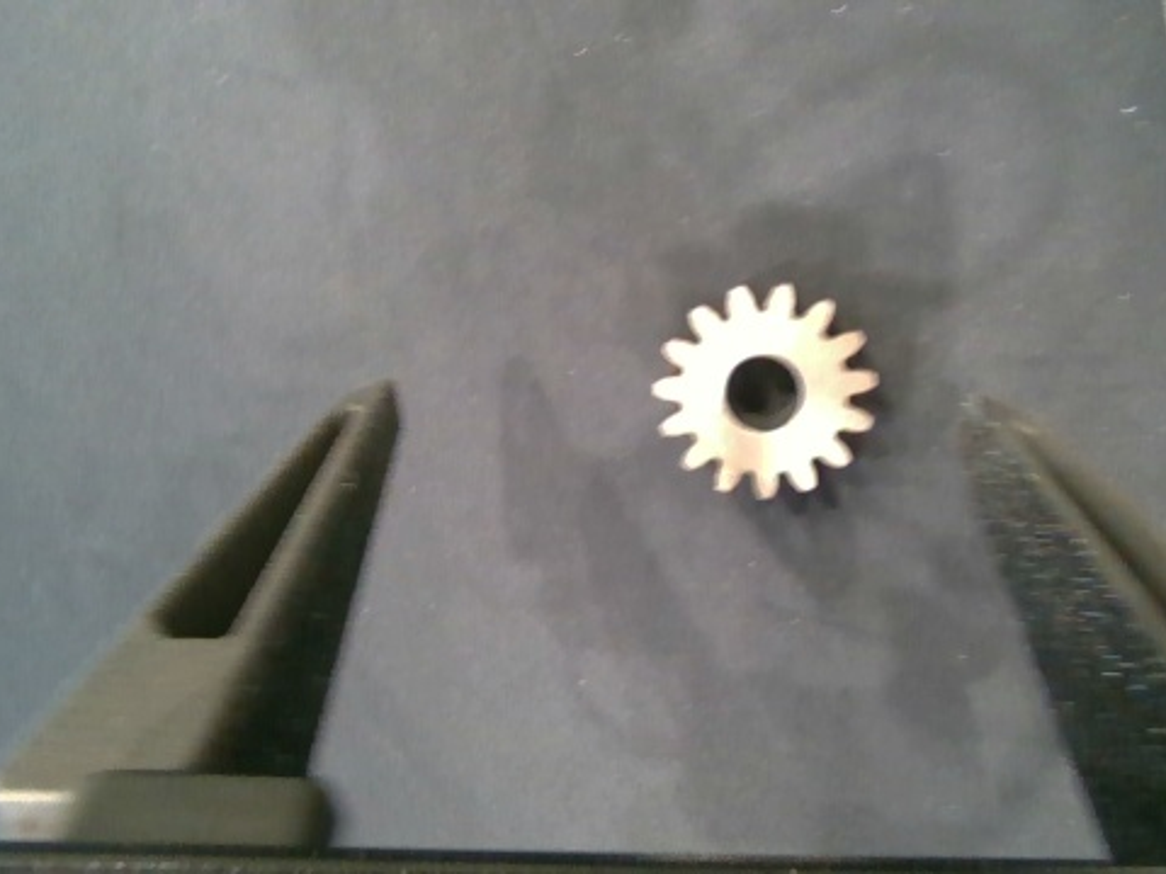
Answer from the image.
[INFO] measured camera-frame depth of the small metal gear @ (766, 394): 17 centimetres.
